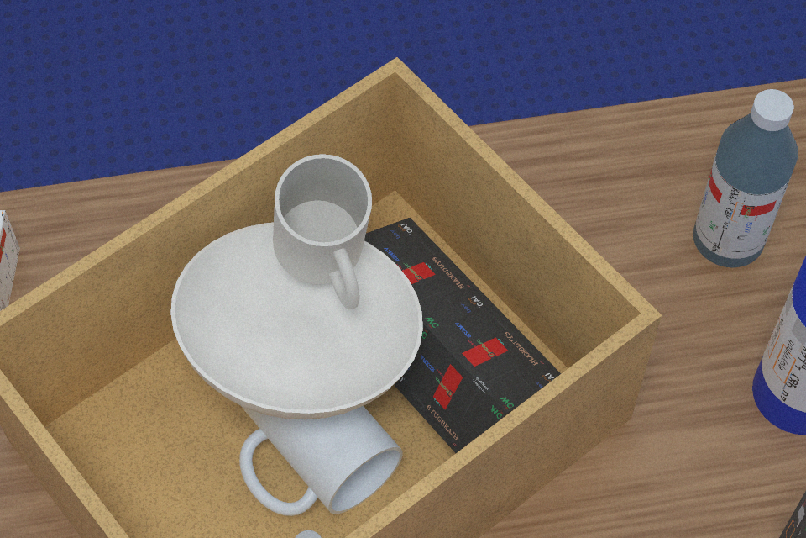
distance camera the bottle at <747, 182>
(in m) 1.24 meters.
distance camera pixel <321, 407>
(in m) 1.16 meters.
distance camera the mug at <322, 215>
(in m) 1.23 meters.
